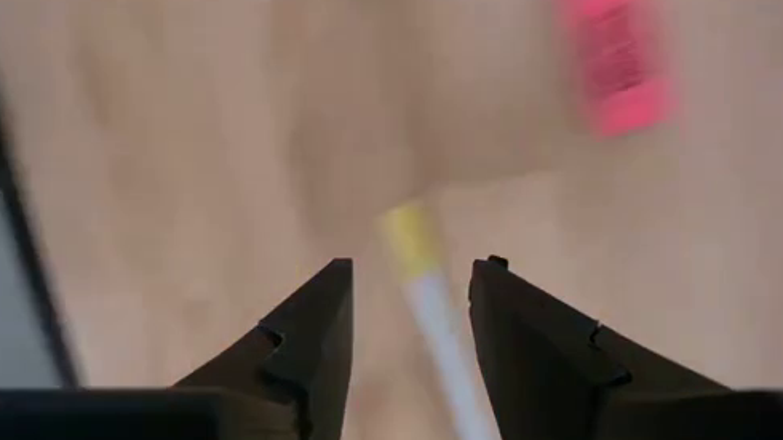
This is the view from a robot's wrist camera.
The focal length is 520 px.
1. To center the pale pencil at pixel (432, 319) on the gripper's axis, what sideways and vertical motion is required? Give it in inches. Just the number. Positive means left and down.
[-0.5, 2.2]
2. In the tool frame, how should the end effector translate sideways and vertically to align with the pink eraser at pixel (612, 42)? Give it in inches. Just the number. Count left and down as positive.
[-2.4, -1.7]
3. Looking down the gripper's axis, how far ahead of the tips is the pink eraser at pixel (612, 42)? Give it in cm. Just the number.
5.9
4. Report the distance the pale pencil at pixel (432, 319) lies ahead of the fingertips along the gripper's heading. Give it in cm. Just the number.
6.6
